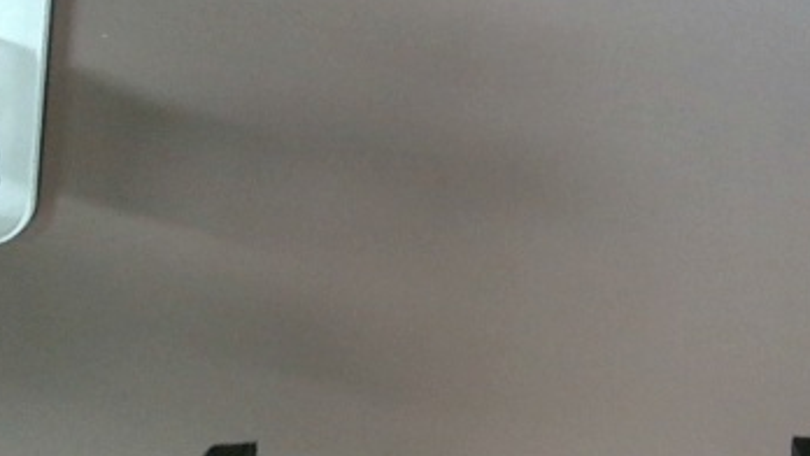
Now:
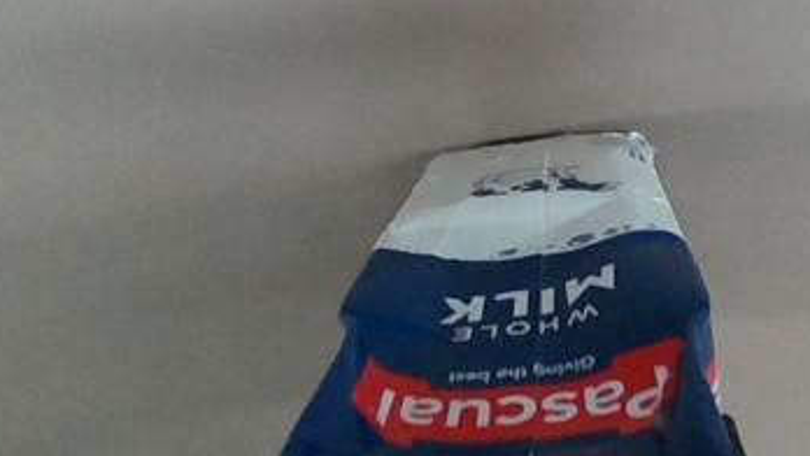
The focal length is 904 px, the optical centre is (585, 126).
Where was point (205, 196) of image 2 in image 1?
[519, 189]
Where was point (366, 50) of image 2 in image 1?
[639, 151]
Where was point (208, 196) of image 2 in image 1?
[521, 190]
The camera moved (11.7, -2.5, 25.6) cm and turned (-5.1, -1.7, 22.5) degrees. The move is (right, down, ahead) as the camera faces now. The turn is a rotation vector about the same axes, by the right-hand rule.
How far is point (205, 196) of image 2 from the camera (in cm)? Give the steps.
Match in image 1: (519, 189)
Lens distortion: small
Corrected for the turn = (519, 189) rotated by (5.1, 1.7, -22.5) degrees = (559, 126)
Parallax in x = 559 - 205 = 354 px
Pixels from centre = 559 - 585 = -26 px
Depth = (focal length × move right - pixels from centre × move ahead) / parallax = (904 × 11.7 - (-26) × 25.6) / 354 = (10576.8 - (-665.6)) / 354 = 11242.4 / 354 = 31.8 cm
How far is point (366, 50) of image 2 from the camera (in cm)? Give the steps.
Match in image 1: (639, 151)
Lens distortion: small
Corrected for the turn = (639, 151) rotated by (5.1, 1.7, -22.5) degrees = (655, 45)
Parallax in x = 655 - 366 = 289 px
Pixels from centre = 655 - 585 = 70 px
Depth = (focal length × move right - pixels from centre × move ahead) / parallax = (904 × 11.7 - 70 × 25.6) / 289 = (10576.8 - 1792) / 289 = 8784.8 / 289 = 30.4 cm
